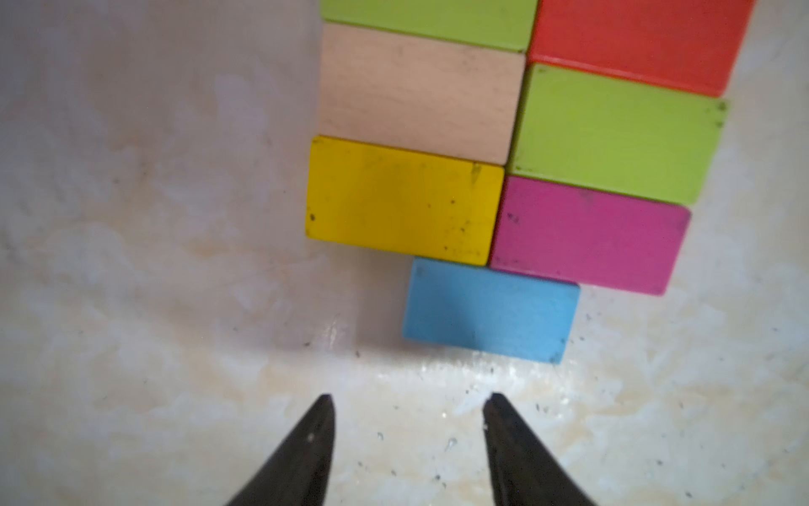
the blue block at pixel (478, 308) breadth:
1 in.
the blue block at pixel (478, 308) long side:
2 in.
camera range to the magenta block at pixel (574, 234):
4 in.
